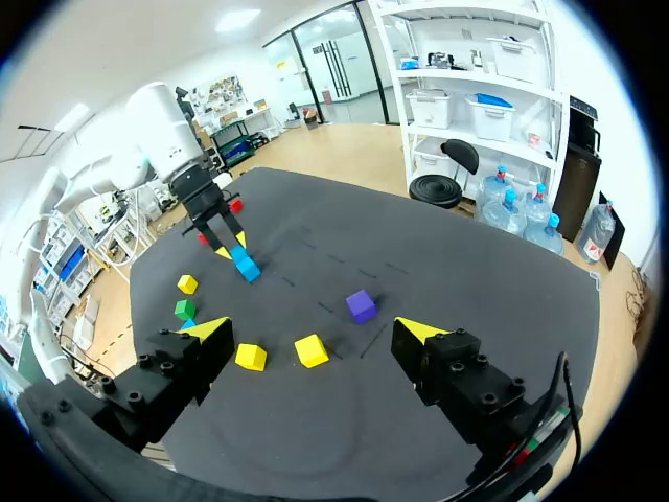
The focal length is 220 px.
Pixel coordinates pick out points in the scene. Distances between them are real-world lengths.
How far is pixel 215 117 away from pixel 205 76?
100.2cm

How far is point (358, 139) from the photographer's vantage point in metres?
3.041

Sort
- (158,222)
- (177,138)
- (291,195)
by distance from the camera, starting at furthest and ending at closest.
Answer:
(158,222) > (291,195) > (177,138)

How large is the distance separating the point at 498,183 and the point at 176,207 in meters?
4.298

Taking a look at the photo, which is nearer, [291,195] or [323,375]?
[323,375]

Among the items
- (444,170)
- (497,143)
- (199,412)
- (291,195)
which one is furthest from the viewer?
(444,170)

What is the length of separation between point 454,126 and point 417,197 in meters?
0.703

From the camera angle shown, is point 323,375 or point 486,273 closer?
point 323,375

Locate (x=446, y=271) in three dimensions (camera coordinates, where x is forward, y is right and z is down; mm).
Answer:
(301, 196, 43)

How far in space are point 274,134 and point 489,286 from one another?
4987 mm

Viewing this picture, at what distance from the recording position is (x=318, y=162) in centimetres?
273.1

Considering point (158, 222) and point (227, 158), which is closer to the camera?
point (158, 222)

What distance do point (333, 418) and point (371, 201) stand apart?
0.426 m

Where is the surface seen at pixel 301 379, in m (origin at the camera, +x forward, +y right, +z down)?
(0.246, -0.024, 0.175)

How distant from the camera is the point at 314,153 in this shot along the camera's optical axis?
3019mm

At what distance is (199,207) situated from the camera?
328 mm

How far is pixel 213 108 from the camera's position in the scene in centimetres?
352.8

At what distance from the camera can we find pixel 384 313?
28.6 cm

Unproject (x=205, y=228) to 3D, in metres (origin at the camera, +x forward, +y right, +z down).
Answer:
(0.375, -0.215, -0.028)

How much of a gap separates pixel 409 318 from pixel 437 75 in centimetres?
140.9

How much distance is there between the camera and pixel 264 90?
4047mm

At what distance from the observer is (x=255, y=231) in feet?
1.704

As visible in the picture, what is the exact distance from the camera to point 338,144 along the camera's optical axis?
304.3 cm
